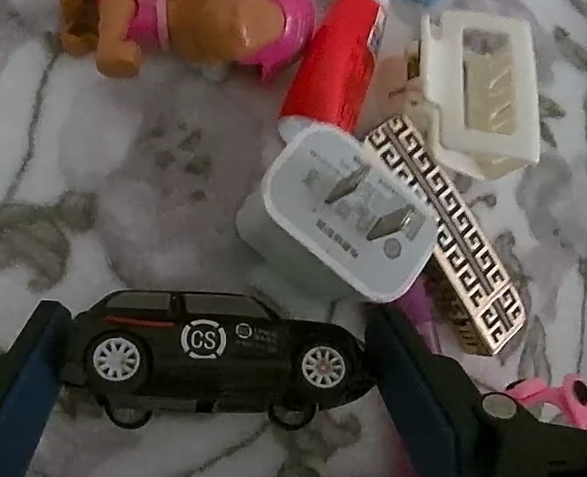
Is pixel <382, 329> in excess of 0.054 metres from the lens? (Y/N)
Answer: Y
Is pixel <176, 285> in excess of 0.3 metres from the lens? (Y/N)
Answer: N
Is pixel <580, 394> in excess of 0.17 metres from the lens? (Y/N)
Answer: N
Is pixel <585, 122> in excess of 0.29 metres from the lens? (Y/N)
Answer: N
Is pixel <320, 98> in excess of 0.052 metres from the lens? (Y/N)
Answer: Y
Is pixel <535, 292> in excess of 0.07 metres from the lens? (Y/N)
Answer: Y
